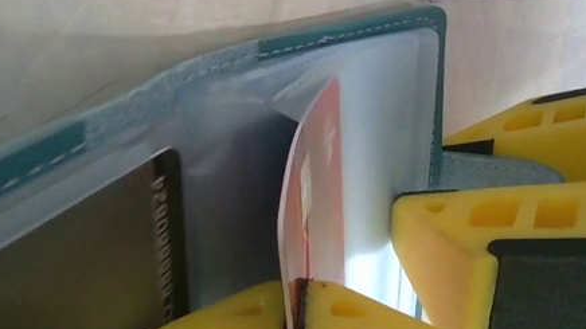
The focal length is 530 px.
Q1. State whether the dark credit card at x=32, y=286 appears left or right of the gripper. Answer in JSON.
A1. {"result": "left"}

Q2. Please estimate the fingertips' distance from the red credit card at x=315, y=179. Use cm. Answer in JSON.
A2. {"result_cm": 2.5}

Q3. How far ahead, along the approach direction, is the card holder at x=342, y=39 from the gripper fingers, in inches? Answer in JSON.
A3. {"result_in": 1.5}

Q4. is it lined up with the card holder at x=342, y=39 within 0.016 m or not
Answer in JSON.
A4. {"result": false}

